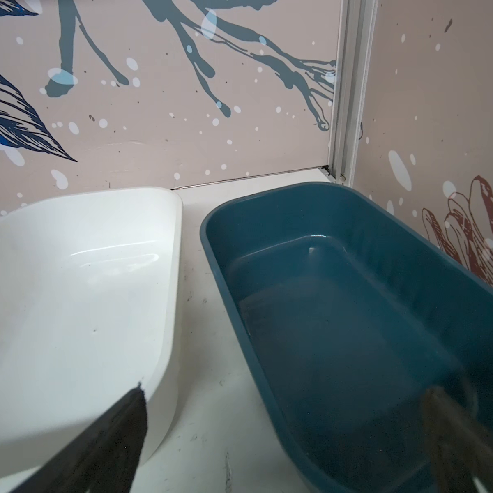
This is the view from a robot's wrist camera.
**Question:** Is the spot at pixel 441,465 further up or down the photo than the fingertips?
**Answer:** down

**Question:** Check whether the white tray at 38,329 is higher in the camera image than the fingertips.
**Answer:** yes

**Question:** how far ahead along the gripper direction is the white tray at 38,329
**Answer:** 11.3 centimetres

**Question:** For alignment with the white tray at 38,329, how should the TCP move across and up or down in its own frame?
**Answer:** 20.8 centimetres left / 7.6 centimetres down

